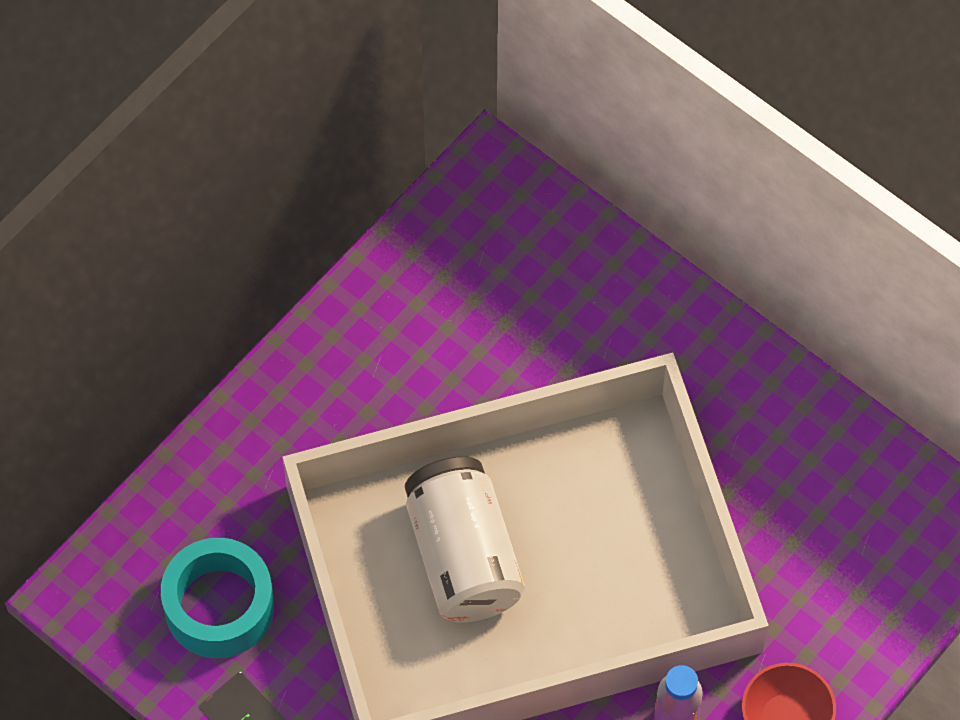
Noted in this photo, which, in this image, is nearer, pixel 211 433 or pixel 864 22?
pixel 211 433

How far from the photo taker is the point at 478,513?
3.268 metres

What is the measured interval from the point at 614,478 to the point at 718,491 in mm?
129

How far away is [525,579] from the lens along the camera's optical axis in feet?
10.918

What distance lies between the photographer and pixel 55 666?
12.670ft

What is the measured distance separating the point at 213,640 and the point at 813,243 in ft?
2.306

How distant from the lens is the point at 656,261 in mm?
3479

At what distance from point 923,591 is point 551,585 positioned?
0.366m

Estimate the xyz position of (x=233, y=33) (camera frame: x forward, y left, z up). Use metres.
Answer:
(3.163, 0.230, 0.305)

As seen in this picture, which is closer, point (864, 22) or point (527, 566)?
point (527, 566)

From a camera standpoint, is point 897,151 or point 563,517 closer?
point 563,517

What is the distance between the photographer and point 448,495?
3.272 meters

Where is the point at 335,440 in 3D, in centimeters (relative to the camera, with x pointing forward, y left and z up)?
(339.4, 14.5, -8.1)

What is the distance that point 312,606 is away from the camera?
331.9 centimetres

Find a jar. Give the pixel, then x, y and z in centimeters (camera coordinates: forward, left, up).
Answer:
(463, 540), at (325.2, 1.6, -17.3)

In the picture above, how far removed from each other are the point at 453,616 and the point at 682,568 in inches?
9.32

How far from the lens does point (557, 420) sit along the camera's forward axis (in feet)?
11.133

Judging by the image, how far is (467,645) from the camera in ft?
10.822
